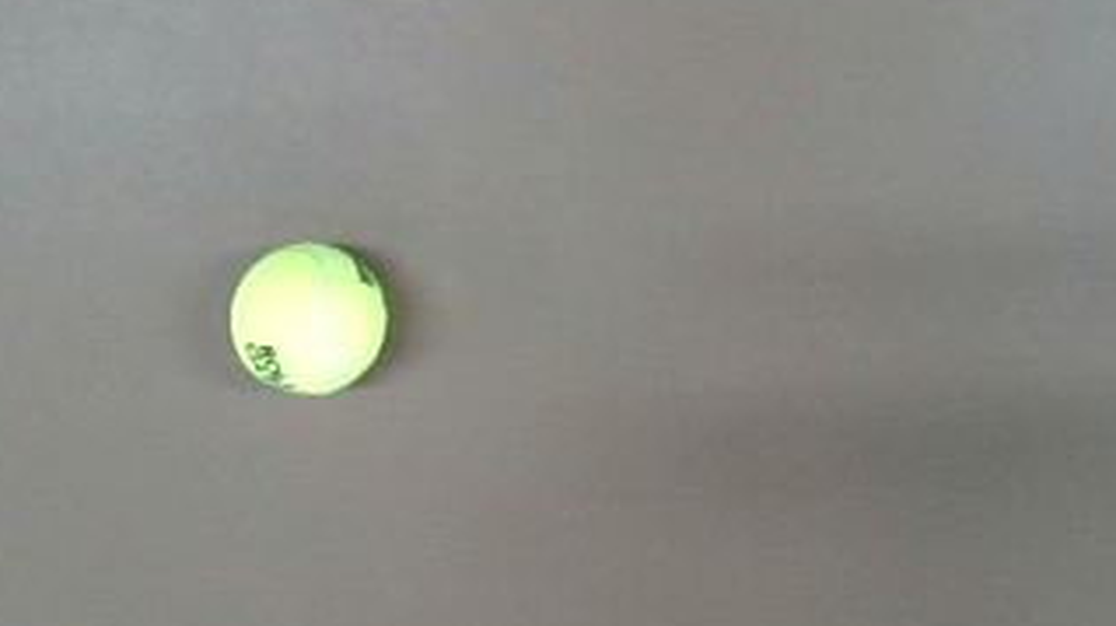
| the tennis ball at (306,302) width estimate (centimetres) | 6.7 |
